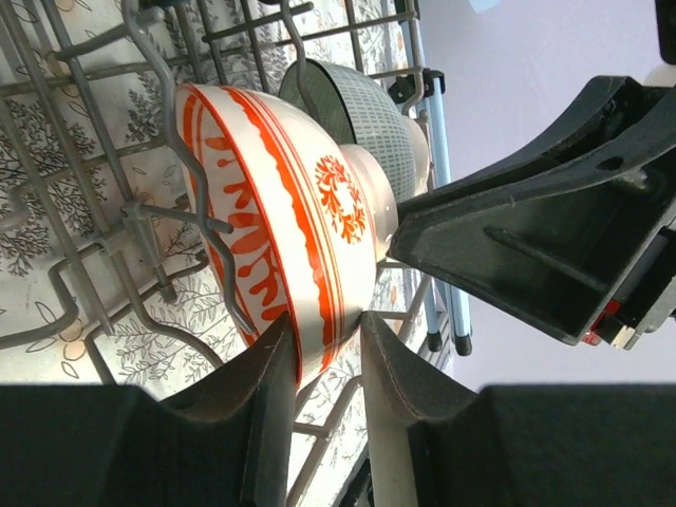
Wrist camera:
**Question:** Give the depth of the surface at [511, 173] relative to the camera. Give it in mm. Answer in JSON.
**Answer:** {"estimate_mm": 182}

**Question:** Quick one: depth of the surface at [143, 118], in mm? Answer in JSON.
**Answer:** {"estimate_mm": 197}

**Question:** I'd like the distance from the camera to the surface at [521, 270]. Give it in mm. Answer in JSON.
**Answer:** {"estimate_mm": 170}

**Question:** Say how far the surface at [76, 227] is from the surface at [339, 74]. Give it in mm. Answer in JSON.
**Answer:** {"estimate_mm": 123}

**Question:** Determine whether the surface at [339, 74] is located at a distance greater than 400 mm from the camera. Answer in JSON.
**Answer:** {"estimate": false}

**Question:** What's the depth to the surface at [490, 332], in mm? Answer in JSON.
**Answer:** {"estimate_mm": 780}

**Question:** Report the depth value at the surface at [76, 227]. Give it in mm. Answer in JSON.
**Answer:** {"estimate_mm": 169}

